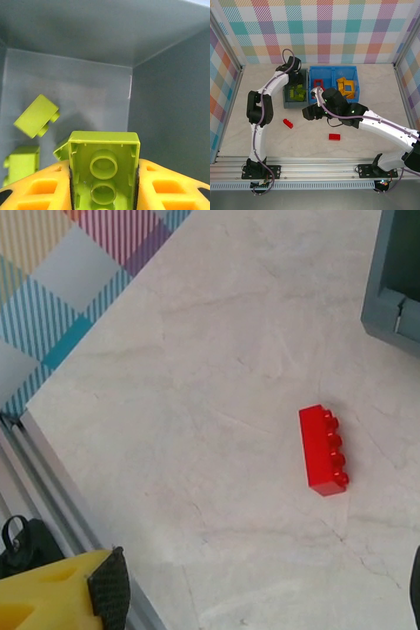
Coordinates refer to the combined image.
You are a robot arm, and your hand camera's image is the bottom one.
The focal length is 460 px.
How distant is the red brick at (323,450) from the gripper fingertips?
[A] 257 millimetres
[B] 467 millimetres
A
